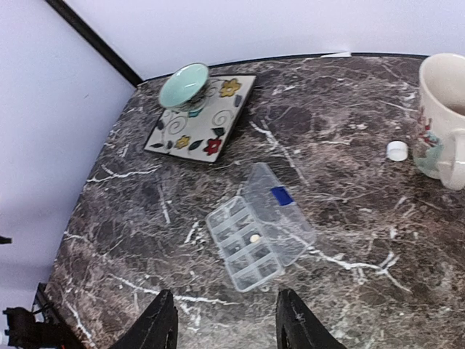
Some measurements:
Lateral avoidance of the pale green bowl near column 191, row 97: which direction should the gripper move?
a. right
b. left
a.
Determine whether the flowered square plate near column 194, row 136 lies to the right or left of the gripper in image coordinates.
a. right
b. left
b.
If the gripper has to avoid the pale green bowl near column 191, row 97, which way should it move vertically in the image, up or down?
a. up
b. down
b.
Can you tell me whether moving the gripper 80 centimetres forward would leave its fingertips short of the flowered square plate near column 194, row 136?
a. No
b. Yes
a.
